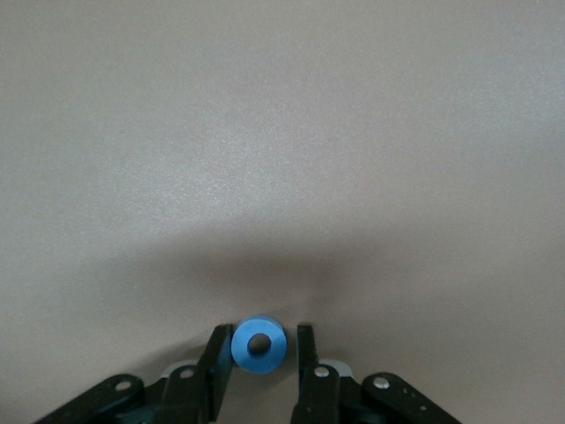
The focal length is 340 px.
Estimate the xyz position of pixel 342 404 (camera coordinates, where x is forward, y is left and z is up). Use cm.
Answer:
(10.6, -1.8, -5.9)

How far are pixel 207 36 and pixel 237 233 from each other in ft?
0.308

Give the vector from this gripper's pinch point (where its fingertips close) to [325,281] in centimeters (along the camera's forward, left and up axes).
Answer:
(0.1, -3.0, 3.1)

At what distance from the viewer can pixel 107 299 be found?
6.11 inches

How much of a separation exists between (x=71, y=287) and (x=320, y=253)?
0.116 metres

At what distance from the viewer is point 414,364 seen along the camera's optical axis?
16.9 cm

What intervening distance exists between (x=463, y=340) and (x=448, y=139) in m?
0.102

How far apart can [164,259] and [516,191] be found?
0.585 ft

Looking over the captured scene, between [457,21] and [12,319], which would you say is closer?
[12,319]

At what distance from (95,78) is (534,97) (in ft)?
0.713

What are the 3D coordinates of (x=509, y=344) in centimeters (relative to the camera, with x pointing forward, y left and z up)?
(17.3, -11.5, -6.6)

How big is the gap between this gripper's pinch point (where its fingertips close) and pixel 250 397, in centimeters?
2.5

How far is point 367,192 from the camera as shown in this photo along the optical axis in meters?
0.168

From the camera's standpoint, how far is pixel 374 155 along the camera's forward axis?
168mm

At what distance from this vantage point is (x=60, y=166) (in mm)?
154

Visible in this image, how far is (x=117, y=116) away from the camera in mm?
156

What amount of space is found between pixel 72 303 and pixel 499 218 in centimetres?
21.0

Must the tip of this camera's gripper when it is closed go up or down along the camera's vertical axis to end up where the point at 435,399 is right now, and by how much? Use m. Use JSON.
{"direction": "down", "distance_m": 0.030}

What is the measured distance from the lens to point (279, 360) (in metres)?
0.157

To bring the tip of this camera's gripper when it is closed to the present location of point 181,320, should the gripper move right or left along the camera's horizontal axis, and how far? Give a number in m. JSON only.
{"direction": "left", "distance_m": 0.038}

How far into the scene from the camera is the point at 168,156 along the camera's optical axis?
0.158m

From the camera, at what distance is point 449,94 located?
0.564ft

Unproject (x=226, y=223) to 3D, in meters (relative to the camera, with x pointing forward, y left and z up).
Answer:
(0.161, 0.028, -0.003)
